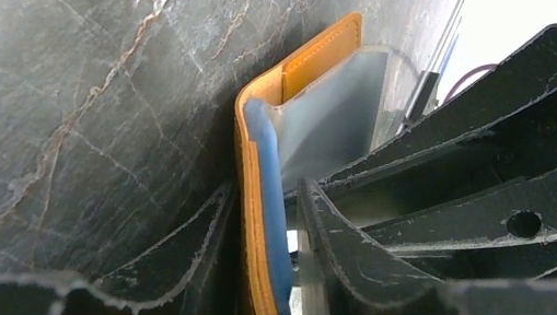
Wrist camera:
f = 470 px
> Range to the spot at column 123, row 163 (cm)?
10.3cm.
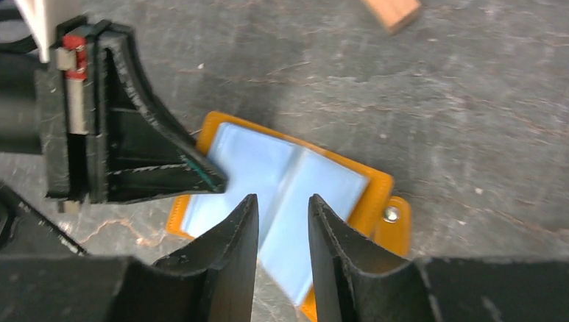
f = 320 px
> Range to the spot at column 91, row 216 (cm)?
31.4cm.
